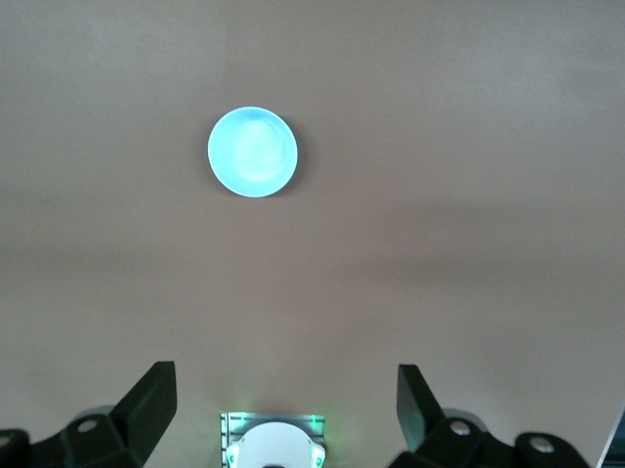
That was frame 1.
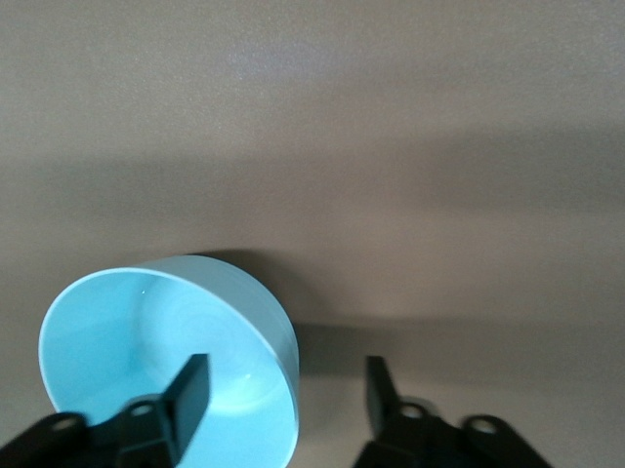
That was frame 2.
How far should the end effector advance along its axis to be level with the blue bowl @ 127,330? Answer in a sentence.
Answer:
Only counting the approach direction, the blue bowl @ 127,330 is forward of the fingertip plane by 3.5 cm.
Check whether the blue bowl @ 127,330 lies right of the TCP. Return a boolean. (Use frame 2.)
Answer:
false
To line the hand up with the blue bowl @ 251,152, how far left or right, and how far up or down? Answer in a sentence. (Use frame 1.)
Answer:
To point right at the blue bowl @ 251,152, I need to shift 7.7 cm left and 13.4 cm up.
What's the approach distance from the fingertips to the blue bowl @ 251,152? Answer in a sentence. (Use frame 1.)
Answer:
The remaining forward travel before the fingers are even with the blue bowl @ 251,152 is 40.2 cm.
